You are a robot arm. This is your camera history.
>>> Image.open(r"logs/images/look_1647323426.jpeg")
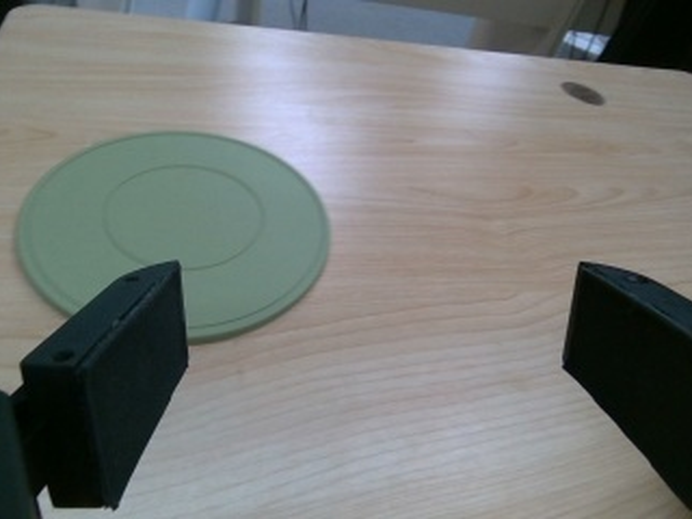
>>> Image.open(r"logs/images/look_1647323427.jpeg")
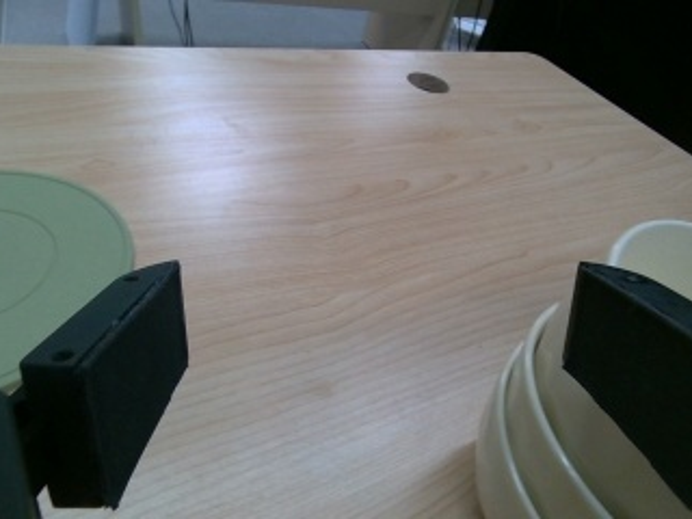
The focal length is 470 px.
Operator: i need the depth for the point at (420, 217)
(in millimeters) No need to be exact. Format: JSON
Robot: {"value_mm": 346}
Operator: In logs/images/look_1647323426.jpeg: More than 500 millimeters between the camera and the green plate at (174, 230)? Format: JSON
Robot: {"value": false}
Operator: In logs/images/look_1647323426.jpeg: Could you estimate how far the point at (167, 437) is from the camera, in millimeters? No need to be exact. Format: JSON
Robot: {"value_mm": 178}
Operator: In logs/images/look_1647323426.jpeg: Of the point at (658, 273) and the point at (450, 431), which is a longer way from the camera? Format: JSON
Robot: {"value": "point at (658, 273)"}
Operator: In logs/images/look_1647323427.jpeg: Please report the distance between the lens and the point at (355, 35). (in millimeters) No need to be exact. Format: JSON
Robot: {"value_mm": 2314}
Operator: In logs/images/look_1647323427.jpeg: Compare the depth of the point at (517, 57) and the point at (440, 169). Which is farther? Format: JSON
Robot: {"value": "point at (517, 57)"}
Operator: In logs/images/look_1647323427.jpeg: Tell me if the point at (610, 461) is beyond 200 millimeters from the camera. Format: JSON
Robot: {"value": false}
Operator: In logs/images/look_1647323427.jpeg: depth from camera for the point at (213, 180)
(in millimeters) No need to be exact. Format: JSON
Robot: {"value_mm": 326}
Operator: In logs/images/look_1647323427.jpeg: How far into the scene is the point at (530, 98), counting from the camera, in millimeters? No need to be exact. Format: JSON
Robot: {"value_mm": 555}
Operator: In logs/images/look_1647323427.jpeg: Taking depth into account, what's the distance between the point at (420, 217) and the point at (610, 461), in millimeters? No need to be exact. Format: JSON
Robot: {"value_mm": 242}
